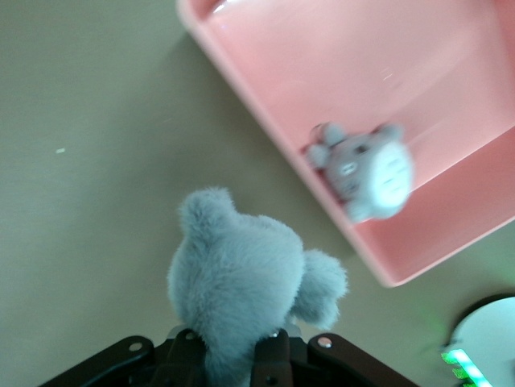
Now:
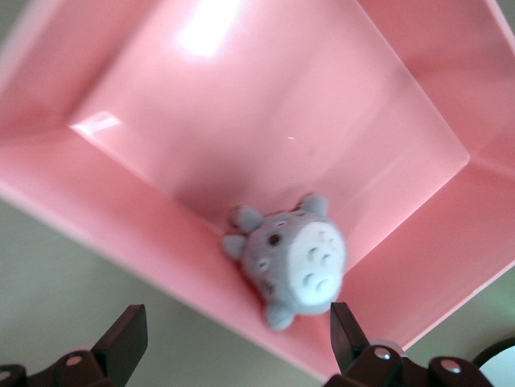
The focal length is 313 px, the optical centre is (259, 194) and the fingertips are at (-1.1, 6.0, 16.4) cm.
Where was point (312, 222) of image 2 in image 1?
[393, 141]
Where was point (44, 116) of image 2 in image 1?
out of view
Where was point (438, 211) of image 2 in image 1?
[488, 158]
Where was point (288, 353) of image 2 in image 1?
[362, 242]
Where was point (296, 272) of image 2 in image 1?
[379, 176]
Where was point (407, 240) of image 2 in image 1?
[458, 178]
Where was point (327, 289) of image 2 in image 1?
[397, 196]
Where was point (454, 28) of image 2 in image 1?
out of view
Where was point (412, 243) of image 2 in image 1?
[462, 181]
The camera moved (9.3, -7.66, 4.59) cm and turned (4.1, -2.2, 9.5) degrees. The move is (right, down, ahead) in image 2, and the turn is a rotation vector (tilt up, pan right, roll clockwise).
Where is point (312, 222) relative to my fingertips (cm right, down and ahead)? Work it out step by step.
Same point in image 1: (393, 141)
Lens distortion: small
Corrected for the turn = (393, 141) rotated by (-4.1, 2.2, -9.5) degrees = (397, 141)
Parallax in x = 397 − 312 = 85 px
Pixels from centre = 397 − 259 = 138 px
Depth = (focal length × move right − pixels from centre × move ahead) ÷ parallax = (313 × 9.3 − 138 × 4.59) ÷ 85 = (2910.9 − 633.42) ÷ 85 = 2277.48 ÷ 85 = 26.8 cm
Right of the camera = (x − centre x) × depth ÷ focal length = (312 − 259) × 26.8 ÷ 313 = 4.5 cm
Down from the camera = (y − centre y) × depth ÷ focal length = (222 − 194) × 26.8 ÷ 313 = 2.4 cm
Offset = (right, down, depth) − fingertips = (4.5, 2.4, 26.8) − (-1.1, 6.0, 16.4) = (5.6, -3.6, 10.4) cm
Would closing now pinch that exact spot? no
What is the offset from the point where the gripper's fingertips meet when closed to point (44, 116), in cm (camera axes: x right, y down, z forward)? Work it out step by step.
Same point in image 1: out of view, so can't triangulate
Depth ≈ 19.6 cm
Right of the camera ≈ -13.7 cm
Down from the camera ≈ -5.0 cm
Offset = (right, down, depth) − fingertips = (-13.7, -5.0, 19.6) − (-1.1, 6.0, 16.4) = (-12.6, -11.0, 3.2) cm
Would closing now pinch that exact spot? no
